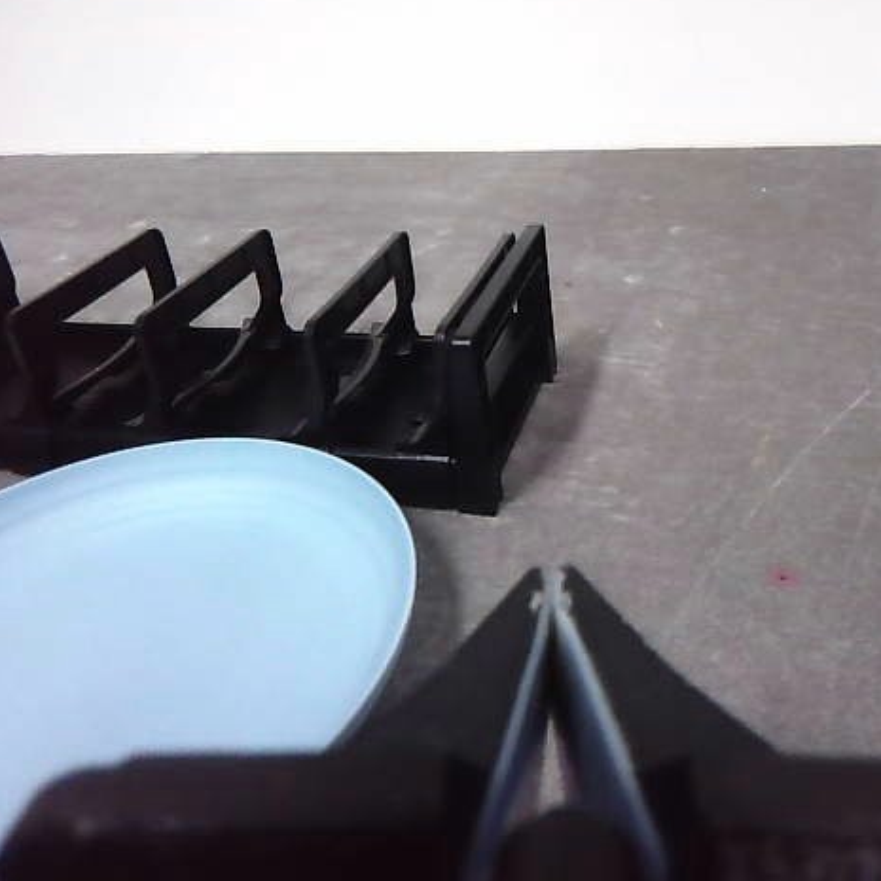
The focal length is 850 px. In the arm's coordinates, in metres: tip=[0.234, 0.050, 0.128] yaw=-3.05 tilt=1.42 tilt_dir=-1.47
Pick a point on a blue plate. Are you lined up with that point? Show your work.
Blue plate: pixel (143, 635)
Where the gripper would land if it went straight down: below the picture
Offset right in the picture ≈ -0.149 m
Offset up in the picture ≈ 0.133 m
Picture right, in the arm's axes = (cos(yaw), sin(yaw)) = (cos(-3.05), sin(-3.05)) = (-0.996, -0.091)
Picture up, in the arm's axes = (-sin(yaw), cos(yaw)) = (0.091, -0.996)
Move = offset right × picture right + offset up × picture up = -0.149 × (-0.996, -0.091) + 0.133 × (0.091, -0.996) = (0.161, -0.119) m
Goal = tip + move = (0.234, 0.050) + (0.161, -0.119) = (0.395, -0.069) m
Length of the move = √(0.161² + (-0.119)²) = 0.200 m
Lined up (within 0.02 m)? 0.200 ≥ 0.02, so no
